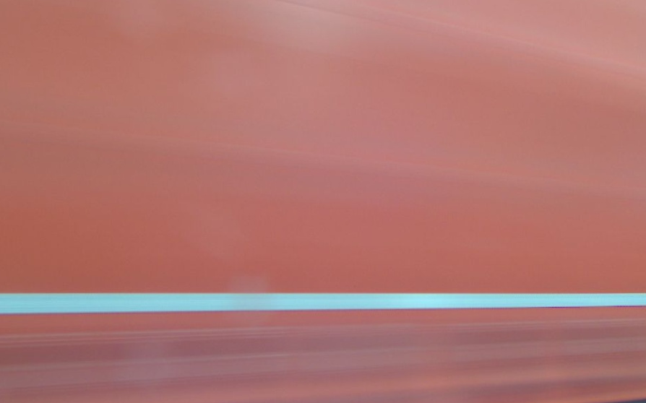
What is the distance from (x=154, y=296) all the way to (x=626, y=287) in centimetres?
201

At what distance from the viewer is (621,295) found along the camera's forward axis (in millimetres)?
2941

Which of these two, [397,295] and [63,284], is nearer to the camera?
[63,284]

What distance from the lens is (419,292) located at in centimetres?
241

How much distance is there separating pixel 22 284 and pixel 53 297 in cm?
8

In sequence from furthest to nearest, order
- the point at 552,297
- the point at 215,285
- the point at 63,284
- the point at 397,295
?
the point at 552,297
the point at 397,295
the point at 215,285
the point at 63,284

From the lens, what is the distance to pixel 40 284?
188cm

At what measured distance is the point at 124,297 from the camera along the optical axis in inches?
77.7

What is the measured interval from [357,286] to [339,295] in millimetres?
69

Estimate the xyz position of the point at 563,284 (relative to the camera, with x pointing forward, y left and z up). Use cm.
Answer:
(278, -96, -32)

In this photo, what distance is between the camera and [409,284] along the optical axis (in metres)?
2.40

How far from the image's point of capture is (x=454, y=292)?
2.51 m

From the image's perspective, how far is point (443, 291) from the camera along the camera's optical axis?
2477 mm

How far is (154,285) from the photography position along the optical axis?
2.00 metres

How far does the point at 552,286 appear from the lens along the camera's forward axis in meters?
2.77

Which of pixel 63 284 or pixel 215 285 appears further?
pixel 215 285

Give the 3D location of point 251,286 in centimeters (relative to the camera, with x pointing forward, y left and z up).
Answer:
(217, 21, -25)

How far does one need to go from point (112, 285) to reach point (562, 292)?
175cm

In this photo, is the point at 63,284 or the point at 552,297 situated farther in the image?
the point at 552,297

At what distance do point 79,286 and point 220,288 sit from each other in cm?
40

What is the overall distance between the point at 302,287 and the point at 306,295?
1.1 inches

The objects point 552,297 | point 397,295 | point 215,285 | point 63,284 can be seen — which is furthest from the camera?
point 552,297

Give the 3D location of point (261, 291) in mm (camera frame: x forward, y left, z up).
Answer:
(2165, 186, -270)
